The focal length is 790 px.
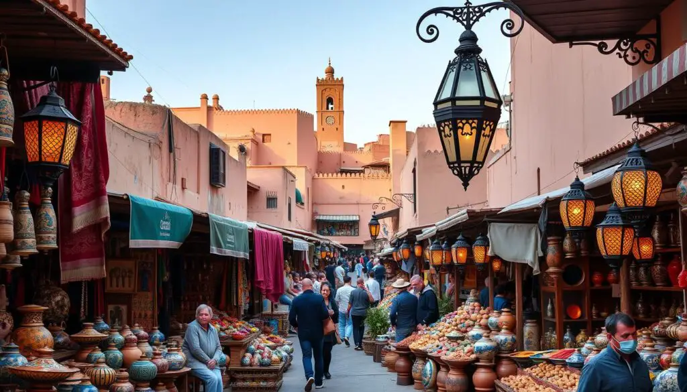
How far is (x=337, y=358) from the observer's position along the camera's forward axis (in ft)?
46.2

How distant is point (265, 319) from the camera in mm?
16312

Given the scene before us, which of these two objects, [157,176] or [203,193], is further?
[203,193]

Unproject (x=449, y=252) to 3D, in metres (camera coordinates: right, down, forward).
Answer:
(1.80, 0.96, 13.41)

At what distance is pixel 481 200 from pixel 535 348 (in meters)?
16.4

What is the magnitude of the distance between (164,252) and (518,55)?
8478 mm

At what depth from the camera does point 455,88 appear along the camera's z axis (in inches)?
215

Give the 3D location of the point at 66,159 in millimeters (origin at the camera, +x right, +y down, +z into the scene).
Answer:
(-1697, -222, 4824)

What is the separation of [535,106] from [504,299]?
481 cm

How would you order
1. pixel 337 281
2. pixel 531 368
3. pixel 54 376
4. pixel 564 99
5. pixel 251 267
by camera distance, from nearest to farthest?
1. pixel 54 376
2. pixel 531 368
3. pixel 564 99
4. pixel 251 267
5. pixel 337 281

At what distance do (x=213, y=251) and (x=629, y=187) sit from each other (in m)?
5.51

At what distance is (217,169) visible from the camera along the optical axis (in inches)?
813

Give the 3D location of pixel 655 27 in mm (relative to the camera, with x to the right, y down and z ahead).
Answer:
(2772, -1501, 6984)

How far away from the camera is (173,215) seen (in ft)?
26.4

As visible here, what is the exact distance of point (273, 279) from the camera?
43.2 feet

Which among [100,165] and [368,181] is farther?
[368,181]

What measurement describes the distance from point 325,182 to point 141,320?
44.8 m

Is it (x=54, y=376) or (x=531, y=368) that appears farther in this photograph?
(x=531, y=368)

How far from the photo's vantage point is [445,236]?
1441 centimetres

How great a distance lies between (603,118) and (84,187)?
6.73 m

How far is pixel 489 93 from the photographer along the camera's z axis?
18.0ft

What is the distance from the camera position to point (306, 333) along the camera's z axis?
34.7 feet

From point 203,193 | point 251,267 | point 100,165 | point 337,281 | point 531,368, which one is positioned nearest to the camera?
point 100,165
